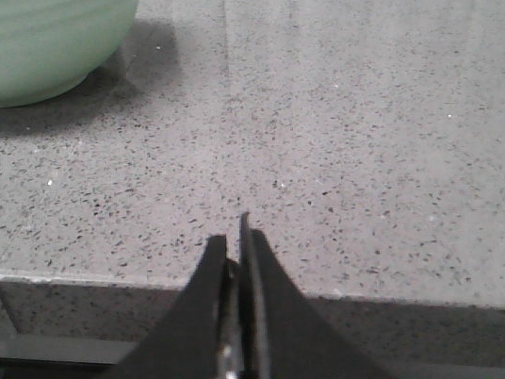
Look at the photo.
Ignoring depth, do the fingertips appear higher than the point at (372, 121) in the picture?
No.
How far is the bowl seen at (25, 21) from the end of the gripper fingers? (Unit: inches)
Around 7.0 inches to the bowl seen at (25, 21).
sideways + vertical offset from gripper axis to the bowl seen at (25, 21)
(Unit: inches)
Move the gripper 4.1 inches left and 1.8 inches up.
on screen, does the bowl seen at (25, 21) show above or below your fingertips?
In the shot, the bowl seen at (25, 21) is above the fingertips.
